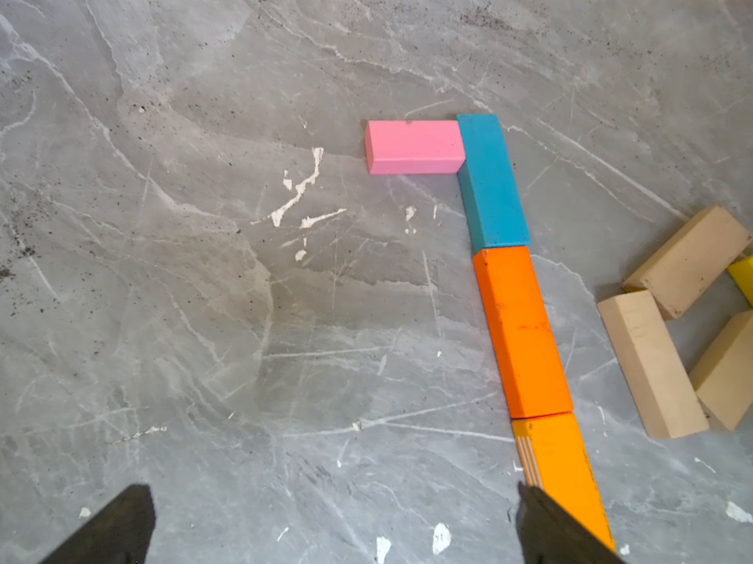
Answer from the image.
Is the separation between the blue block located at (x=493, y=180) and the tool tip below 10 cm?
No

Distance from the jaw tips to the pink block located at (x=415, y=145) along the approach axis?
Roughly 0.188 m.

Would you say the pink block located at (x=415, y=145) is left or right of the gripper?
Right, no doubt.

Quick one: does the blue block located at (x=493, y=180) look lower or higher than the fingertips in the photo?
In the photo, the blue block located at (x=493, y=180) appears higher than the fingertips.

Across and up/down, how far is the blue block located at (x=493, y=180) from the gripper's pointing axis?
You'd move 0.103 m to the right and 0.043 m up.

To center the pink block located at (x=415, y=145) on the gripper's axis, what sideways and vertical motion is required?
Aligning the claw with the pink block located at (x=415, y=145) in the tool frame takes 0.055 m to the right and 0.061 m up.

